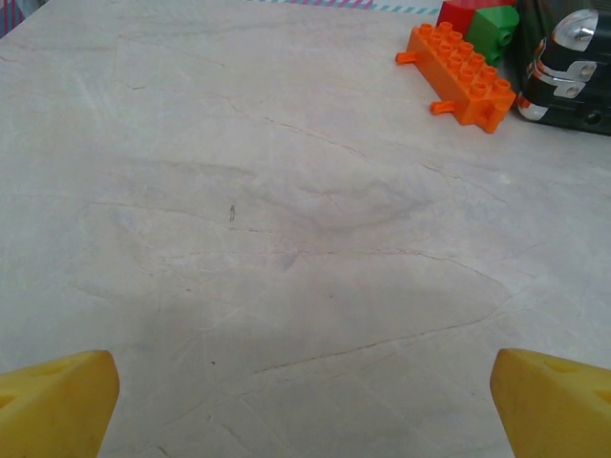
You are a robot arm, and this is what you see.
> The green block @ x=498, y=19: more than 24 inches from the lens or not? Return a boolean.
False
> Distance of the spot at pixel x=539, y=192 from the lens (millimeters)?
About 208 millimeters.
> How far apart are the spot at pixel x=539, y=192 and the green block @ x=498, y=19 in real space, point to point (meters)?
Roughly 0.15 meters.
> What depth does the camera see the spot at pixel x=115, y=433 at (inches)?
It's roughly 5 inches from the lens.
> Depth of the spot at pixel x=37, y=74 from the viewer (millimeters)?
Around 267 millimeters.
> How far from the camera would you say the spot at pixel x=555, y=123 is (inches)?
Its depth is about 9 inches.
